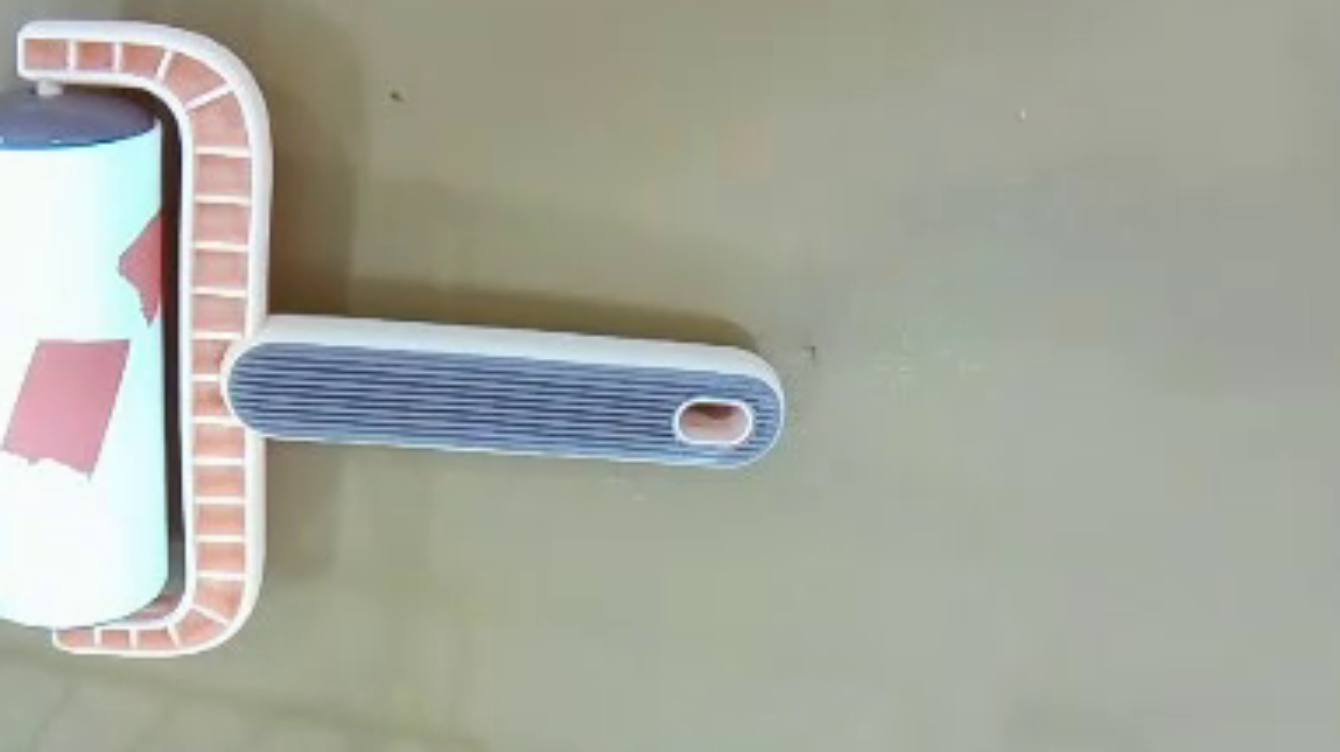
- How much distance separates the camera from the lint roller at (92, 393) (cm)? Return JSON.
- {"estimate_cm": 23.5}
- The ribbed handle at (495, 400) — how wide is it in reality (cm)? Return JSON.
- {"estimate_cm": 2.5}
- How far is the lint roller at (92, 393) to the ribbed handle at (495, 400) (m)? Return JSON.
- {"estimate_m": 0.078}
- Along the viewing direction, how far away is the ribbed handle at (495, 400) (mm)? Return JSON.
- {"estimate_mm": 249}
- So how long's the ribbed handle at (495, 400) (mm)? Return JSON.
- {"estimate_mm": 111}
